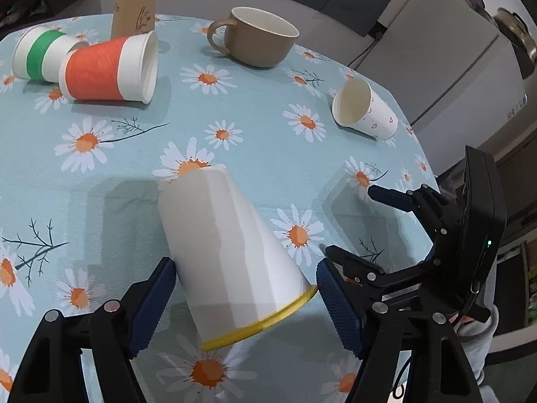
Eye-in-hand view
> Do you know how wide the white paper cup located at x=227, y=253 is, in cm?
5.5 centimeters.
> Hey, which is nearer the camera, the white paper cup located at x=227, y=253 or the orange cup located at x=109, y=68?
The white paper cup.
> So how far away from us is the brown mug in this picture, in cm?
22.3 centimeters.
